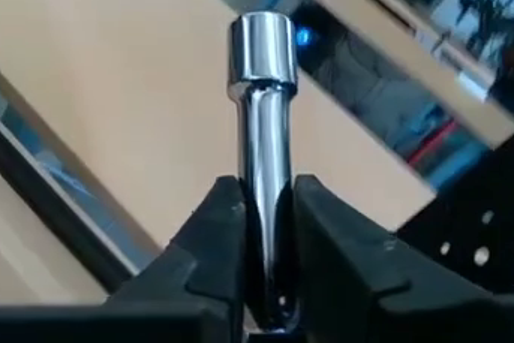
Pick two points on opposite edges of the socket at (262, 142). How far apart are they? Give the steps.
Actual size ≈ 7.0 cm
Edges: (262, 12), (262, 328)
Size in pixels = 328 − 12 = 316 px
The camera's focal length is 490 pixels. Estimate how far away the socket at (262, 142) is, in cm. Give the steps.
Distance = focal length × actual size ÷ size in pixels = 490 × 7.0 ÷ 316 = 10.9 cm
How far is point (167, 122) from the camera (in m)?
0.691
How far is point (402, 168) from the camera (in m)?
1.073
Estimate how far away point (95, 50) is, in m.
0.723
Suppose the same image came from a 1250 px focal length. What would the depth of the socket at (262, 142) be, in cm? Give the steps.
Distance = focal length × actual size ÷ size in pixels = 1250 × 7.0 ÷ 316 = 27.7 cm
